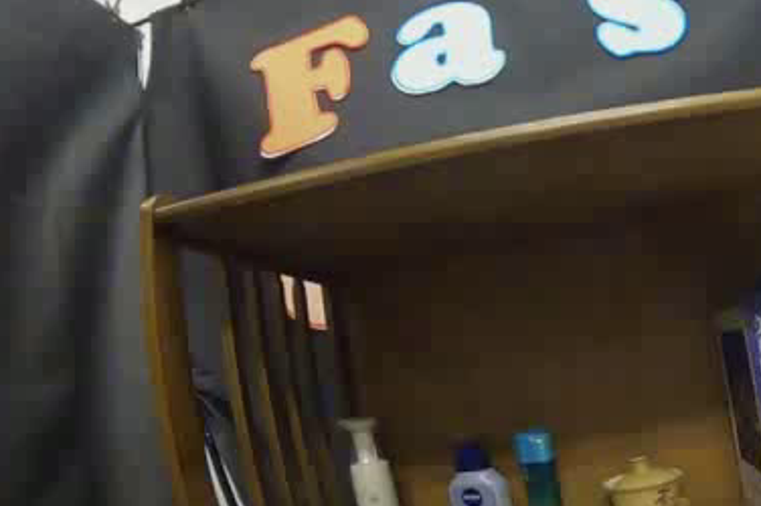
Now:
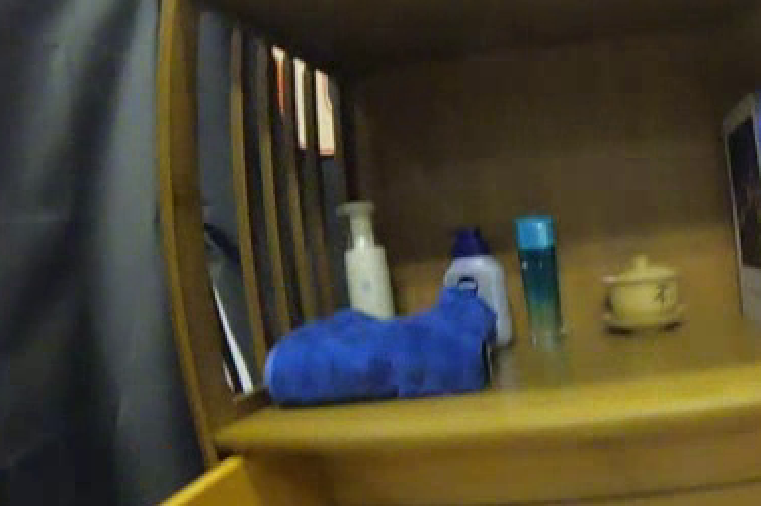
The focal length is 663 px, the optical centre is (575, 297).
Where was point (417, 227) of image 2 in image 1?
[419, 432]
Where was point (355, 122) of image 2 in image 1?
[349, 333]
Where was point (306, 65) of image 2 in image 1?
[295, 280]
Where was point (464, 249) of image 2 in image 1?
[467, 463]
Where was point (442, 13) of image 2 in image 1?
[427, 231]
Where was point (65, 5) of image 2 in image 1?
[53, 158]
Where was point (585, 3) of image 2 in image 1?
[571, 212]
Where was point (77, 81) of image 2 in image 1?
[70, 242]
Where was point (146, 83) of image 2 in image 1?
[140, 243]
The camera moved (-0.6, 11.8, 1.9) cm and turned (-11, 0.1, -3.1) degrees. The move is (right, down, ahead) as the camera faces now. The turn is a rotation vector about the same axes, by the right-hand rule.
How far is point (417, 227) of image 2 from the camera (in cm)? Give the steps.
In image 1: (419, 432)
Lens distortion: too large to triangulate
Depth by eye ≈ 77.5 cm
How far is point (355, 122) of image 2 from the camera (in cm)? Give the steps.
In image 1: (349, 333)
Lens distortion: too large to triangulate
Depth by eye ≈ 76.3 cm
